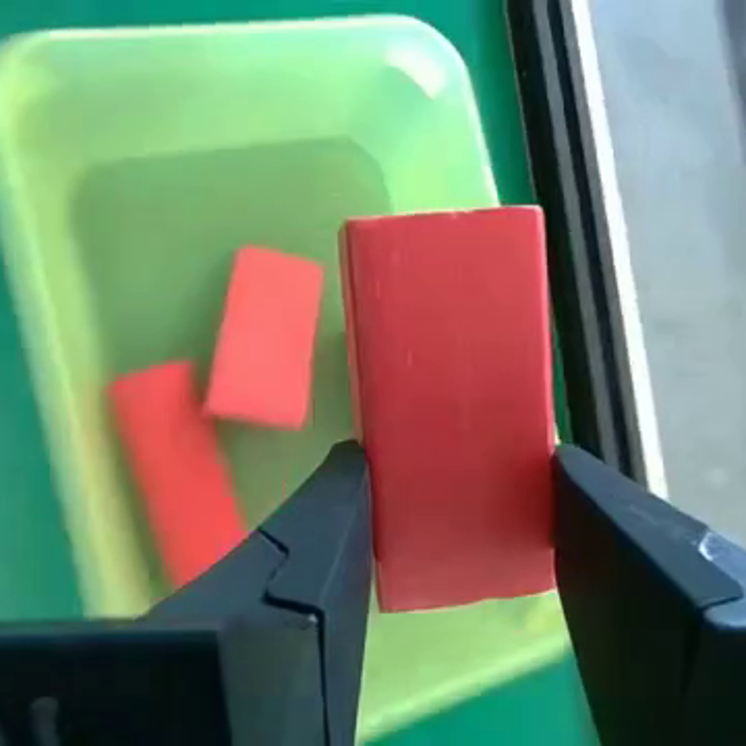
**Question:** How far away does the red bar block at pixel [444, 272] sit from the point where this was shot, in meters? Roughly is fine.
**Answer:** Close to 0.09 meters.

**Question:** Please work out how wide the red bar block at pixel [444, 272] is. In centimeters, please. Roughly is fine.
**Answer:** 3 centimeters

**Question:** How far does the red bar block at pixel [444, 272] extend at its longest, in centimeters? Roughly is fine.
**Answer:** Around 6 centimeters long.

